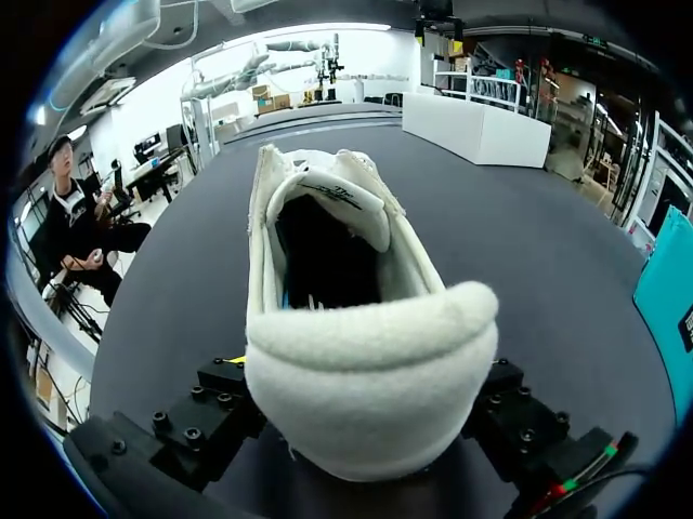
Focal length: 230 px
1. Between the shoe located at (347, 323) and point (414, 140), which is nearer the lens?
That's the shoe located at (347, 323).
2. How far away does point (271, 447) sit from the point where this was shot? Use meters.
Point (271, 447) sits about 0.095 meters away.
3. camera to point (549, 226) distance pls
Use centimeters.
I'd say 25.1 centimeters.
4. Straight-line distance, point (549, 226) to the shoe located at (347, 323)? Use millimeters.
It's about 357 millimeters.
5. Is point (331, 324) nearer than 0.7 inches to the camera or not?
No.
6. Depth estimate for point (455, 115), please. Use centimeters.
40.7 centimeters from the camera.
